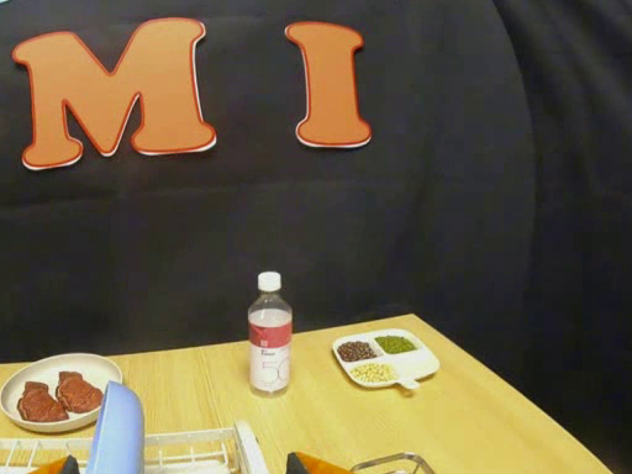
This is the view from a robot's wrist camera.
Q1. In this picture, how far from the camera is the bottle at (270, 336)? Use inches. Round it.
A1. 20in.

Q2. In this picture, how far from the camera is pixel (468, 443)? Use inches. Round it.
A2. 17in.

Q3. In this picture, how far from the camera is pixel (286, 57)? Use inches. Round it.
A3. 28in.

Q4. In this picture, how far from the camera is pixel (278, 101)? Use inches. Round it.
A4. 29in.

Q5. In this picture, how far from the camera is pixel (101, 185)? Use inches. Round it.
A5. 26in.

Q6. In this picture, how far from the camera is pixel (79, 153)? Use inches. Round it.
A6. 24in.

